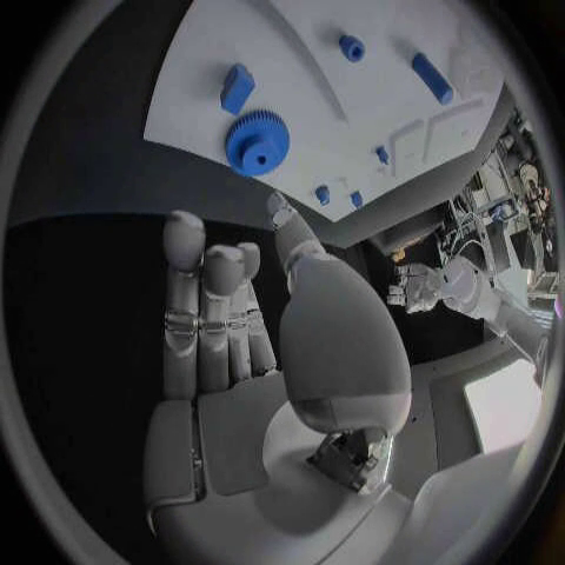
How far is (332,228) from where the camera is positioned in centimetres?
43.9

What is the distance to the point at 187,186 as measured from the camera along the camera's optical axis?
0.512 ft

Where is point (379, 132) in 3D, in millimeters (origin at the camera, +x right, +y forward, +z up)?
(122, 136, 144)

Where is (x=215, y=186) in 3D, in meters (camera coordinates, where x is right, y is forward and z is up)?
(-0.077, 0.174, 0.094)

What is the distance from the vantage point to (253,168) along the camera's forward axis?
5.27 inches

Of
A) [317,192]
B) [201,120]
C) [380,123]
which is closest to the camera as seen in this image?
[201,120]

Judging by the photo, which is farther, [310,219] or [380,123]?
[310,219]

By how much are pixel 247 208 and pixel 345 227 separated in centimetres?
33.9

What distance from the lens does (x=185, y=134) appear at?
0.317 feet

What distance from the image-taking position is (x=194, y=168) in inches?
5.47

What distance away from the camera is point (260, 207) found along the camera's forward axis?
25.0 cm

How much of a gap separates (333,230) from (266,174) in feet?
1.09

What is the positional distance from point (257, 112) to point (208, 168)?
0.07 metres

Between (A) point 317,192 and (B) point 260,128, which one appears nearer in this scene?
(B) point 260,128

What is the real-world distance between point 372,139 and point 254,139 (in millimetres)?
150

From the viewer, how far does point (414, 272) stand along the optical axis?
0.33 m

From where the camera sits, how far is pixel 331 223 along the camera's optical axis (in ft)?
1.30

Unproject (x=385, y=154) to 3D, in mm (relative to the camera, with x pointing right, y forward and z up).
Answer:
(142, 157, 135)

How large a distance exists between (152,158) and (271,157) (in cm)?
11.4

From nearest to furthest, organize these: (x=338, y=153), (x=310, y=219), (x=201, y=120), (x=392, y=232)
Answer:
(x=201, y=120) → (x=338, y=153) → (x=310, y=219) → (x=392, y=232)

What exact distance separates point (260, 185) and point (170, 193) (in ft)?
0.38

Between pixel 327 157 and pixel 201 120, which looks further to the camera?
pixel 327 157

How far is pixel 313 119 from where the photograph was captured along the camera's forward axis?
11.8cm
